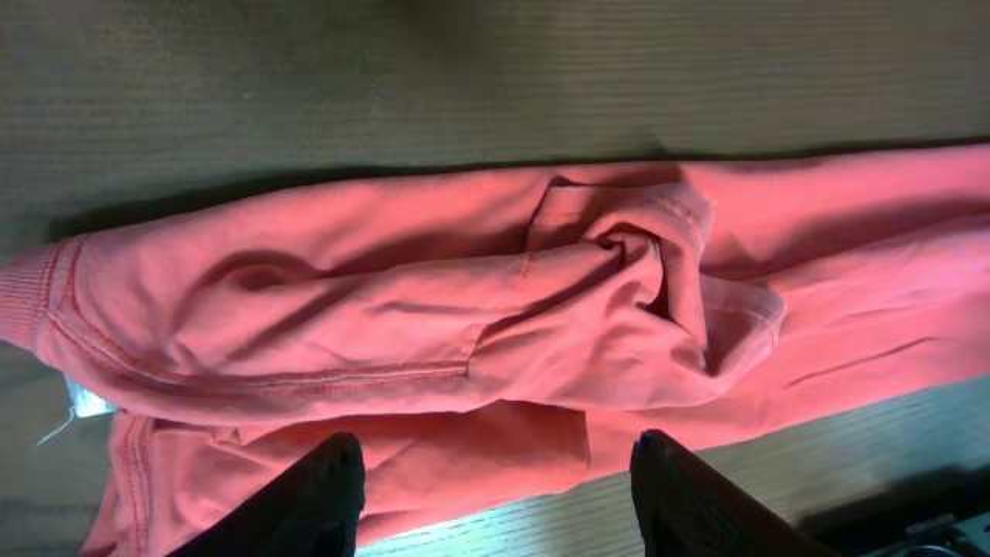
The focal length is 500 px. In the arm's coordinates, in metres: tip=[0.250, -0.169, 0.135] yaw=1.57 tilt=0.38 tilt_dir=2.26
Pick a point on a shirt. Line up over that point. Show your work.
Shirt: at (387, 324)
Spot straight below the gripper: (412, 303)
Error right in the image ≈ -0.011 m
Error up in the image ≈ -0.007 m
Image right, in the arm's axes = (cos(yaw), sin(yaw)) = (cos(1.57), sin(1.57)) = (0.001, 1.000)
Image up, in the arm's axes = (-sin(yaw), cos(yaw)) = (-1.000, 0.001)
Move = error right × image right + error up × image up = -0.011 × (0.001, 1.000) + (-0.007) × (-1.000, 0.001) = (0.007, -0.011) m
New position = tip + move = (0.250, -0.169) + (0.007, -0.011) = (0.257, -0.180) m
Distance to move = √(0.007² + (-0.011)²) = 0.013 m
Lined up already (within 0.02 m)? 0.013 < 0.02, so yes
